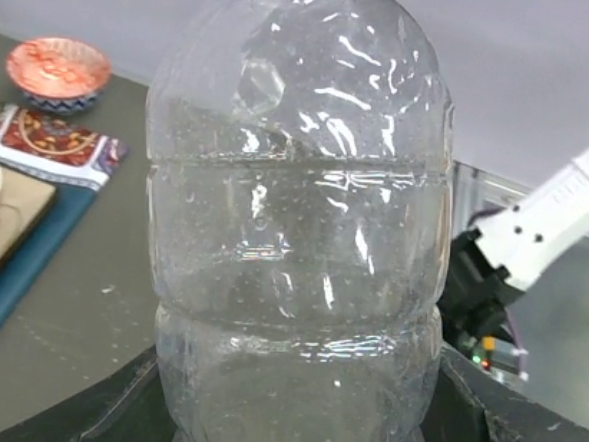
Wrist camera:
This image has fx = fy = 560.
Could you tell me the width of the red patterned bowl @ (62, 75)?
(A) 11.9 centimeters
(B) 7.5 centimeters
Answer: A
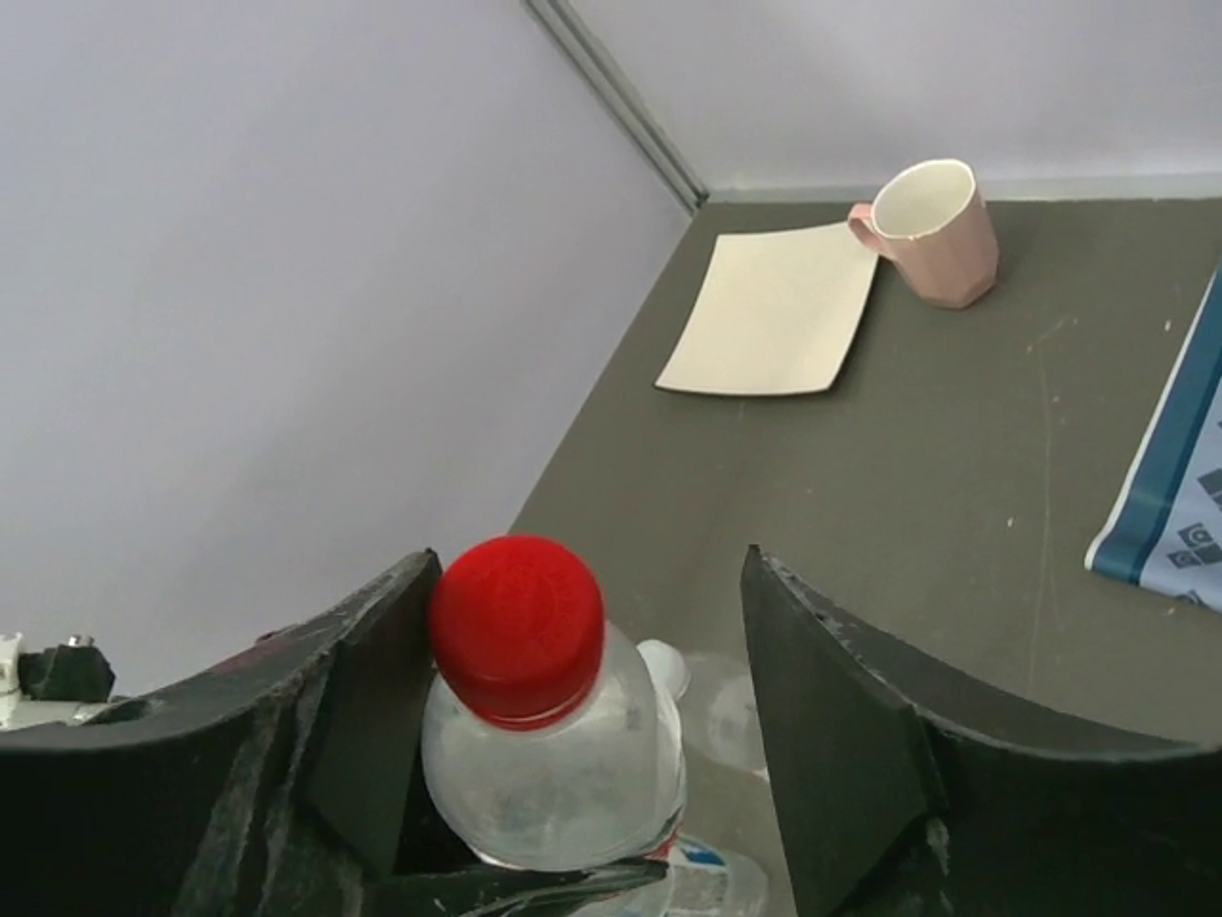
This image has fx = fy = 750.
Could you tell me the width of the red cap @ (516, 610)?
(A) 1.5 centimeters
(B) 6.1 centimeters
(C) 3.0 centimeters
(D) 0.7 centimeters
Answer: C
